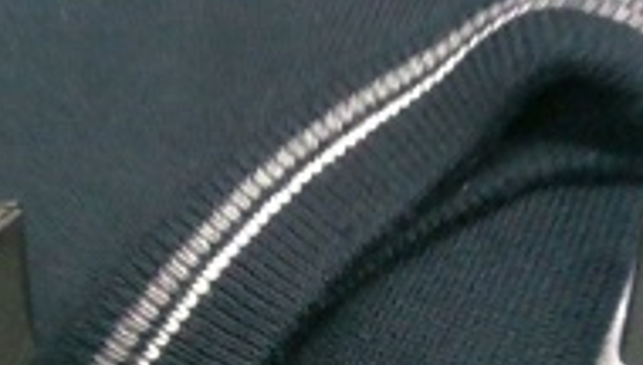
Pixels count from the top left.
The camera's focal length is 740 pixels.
Camera-to-point 143,160 range? [centimetres] Return JSON.
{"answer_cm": 12.7}
In this picture, how far from the camera is point 99,255? [centimetres] Return JSON.
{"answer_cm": 11.4}
farther from camera: point 499,167 than point 164,119? Return JSON.
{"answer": false}
What's the spatial distance between point 570,211 and point 143,160? [centimetres] Return JSON.
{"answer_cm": 6.9}
Check if point 130,329 is closer to camera than point 65,197. Return JSON.
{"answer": true}
How far away does point 570,211 sit from the point where this was shot? [centimetres] Return JSON.
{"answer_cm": 10.6}
